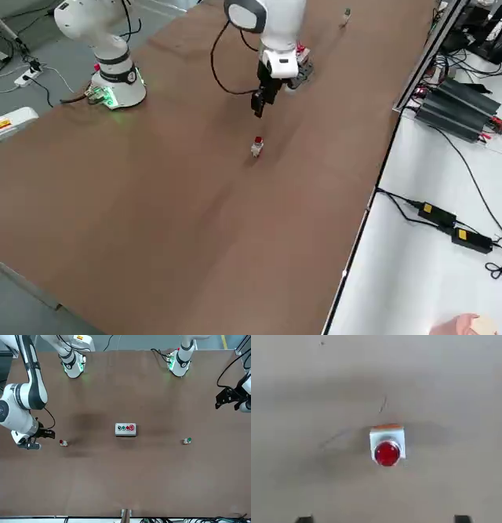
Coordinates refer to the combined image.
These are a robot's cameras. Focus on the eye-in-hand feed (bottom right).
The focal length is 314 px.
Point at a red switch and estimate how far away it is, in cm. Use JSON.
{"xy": [388, 453], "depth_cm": 30.3}
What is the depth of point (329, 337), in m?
0.356
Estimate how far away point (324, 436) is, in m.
0.379
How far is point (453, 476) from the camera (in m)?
0.393
